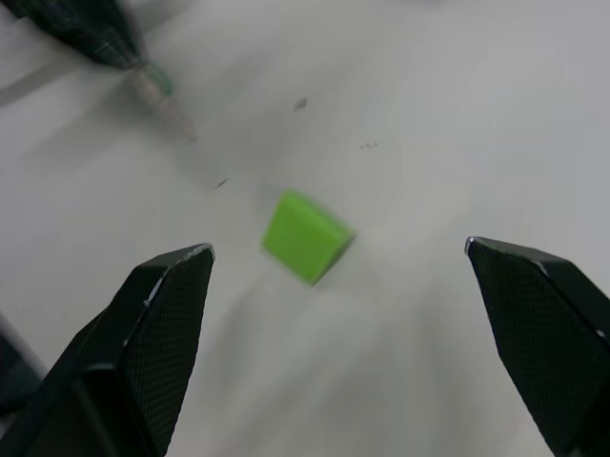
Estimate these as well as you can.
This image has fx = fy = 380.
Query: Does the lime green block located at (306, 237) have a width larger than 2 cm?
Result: yes
